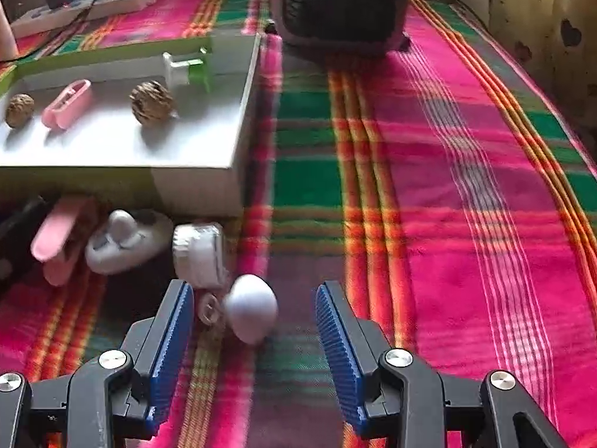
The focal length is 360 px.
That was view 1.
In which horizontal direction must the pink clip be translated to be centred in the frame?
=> Right.
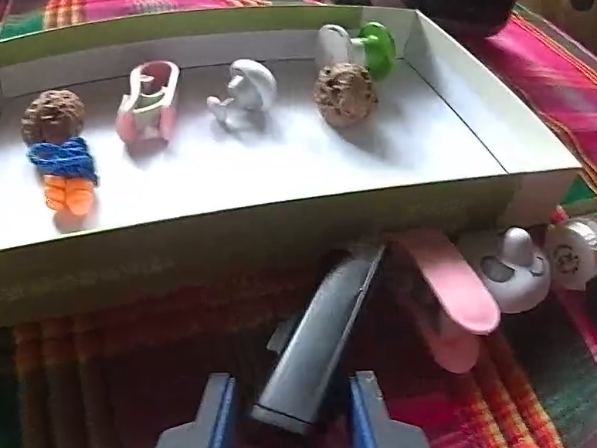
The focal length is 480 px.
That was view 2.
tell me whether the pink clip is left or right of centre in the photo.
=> Right.
